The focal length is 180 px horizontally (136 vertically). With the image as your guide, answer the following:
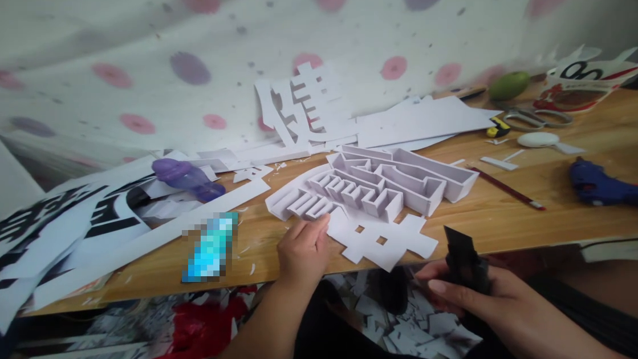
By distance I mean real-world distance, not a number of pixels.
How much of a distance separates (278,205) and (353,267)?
0.184 m

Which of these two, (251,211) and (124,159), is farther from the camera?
(124,159)

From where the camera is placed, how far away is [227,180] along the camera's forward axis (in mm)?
596

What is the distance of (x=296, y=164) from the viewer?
21.26 inches

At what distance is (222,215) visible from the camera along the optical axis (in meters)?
0.427

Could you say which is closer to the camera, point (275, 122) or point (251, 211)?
point (251, 211)

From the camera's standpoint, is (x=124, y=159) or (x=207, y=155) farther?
(x=124, y=159)

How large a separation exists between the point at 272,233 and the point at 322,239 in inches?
5.70

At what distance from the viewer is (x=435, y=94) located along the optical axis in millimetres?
559

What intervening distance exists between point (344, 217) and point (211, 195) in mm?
375

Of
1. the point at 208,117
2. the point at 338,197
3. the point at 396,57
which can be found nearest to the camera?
the point at 338,197

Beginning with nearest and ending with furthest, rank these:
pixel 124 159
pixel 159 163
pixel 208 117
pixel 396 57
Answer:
pixel 159 163
pixel 396 57
pixel 208 117
pixel 124 159

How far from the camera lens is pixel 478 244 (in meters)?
0.232

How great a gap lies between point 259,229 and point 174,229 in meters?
0.239

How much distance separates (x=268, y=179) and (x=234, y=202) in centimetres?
11.7

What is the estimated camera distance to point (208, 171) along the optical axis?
0.607 m

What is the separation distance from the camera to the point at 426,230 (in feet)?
0.869

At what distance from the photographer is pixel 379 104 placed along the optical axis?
0.583 m

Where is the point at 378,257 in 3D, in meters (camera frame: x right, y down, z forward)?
(0.086, 0.150, 0.256)

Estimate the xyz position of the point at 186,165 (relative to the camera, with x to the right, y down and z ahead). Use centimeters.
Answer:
(-31.2, -4.6, 43.7)

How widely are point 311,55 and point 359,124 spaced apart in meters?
0.271

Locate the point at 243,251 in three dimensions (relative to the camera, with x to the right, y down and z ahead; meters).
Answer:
(-0.141, 0.179, 0.347)

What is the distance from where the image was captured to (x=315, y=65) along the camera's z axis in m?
0.479
